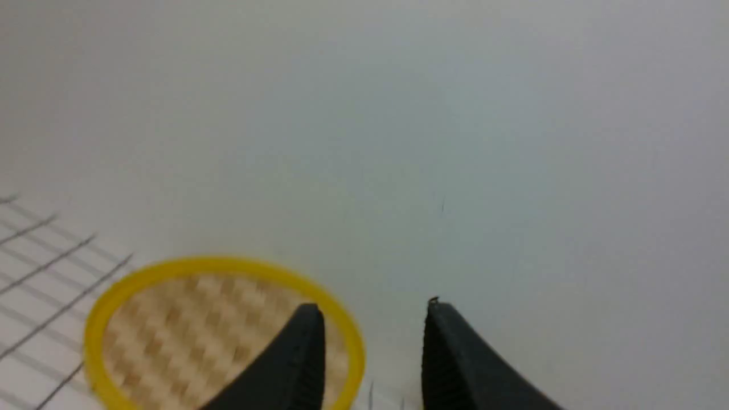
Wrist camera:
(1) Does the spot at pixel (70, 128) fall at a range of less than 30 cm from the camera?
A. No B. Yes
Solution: A
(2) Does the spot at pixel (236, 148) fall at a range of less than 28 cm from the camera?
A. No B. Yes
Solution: A
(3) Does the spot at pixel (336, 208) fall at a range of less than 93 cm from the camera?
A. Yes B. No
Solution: A
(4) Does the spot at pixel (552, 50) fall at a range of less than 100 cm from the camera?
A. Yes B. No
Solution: A
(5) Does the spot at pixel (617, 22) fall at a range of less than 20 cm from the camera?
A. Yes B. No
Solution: B
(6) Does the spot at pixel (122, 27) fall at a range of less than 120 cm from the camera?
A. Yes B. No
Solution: A
